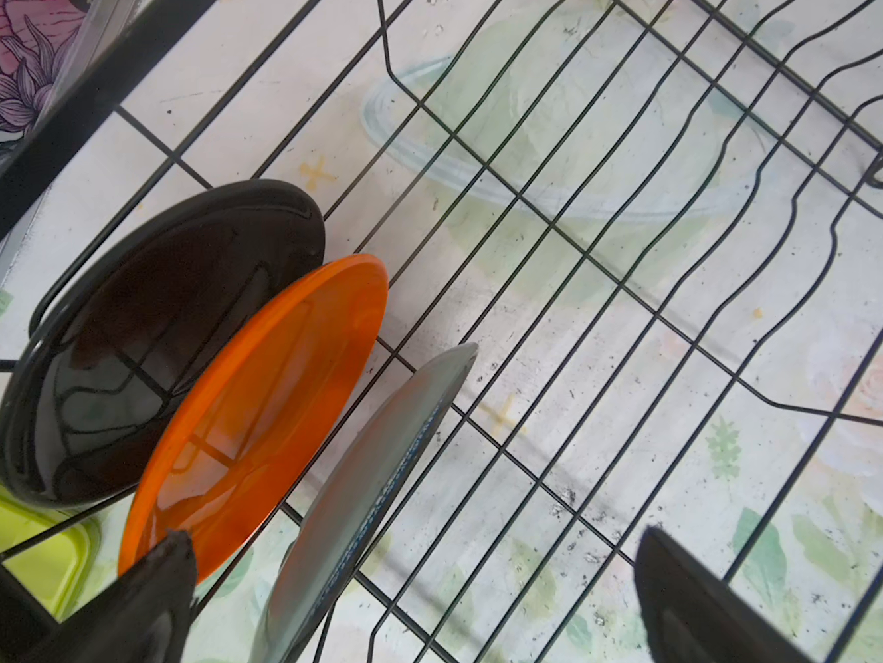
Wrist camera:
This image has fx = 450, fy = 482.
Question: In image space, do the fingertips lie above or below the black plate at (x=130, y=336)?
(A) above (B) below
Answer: B

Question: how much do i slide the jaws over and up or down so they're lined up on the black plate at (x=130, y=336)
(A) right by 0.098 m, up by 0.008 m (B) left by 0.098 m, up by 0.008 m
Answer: B

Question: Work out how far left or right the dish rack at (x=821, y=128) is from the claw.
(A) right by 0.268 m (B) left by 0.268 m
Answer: A

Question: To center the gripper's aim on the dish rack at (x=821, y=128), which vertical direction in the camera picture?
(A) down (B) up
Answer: B

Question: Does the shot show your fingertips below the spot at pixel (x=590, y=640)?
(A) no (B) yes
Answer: A

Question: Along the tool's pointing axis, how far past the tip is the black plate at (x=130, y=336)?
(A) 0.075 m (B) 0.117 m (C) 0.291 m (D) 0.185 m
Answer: A

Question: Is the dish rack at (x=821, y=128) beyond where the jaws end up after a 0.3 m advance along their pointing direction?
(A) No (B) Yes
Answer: A

